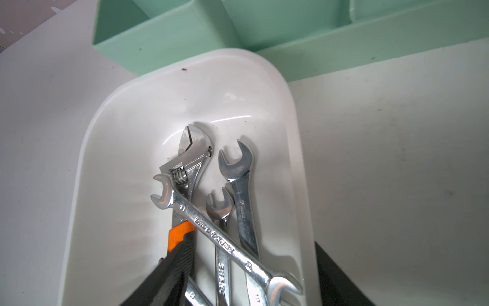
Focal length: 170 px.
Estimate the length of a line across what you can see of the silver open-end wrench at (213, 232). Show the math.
True span ≈ 12.2 cm
Opposite edges: (162, 187), (281, 291)
Span in the image = sqrt((281 - 162)^2 + (291 - 187)^2) = 158 px
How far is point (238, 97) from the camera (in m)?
0.144
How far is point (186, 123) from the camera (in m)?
0.175
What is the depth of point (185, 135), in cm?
16.9
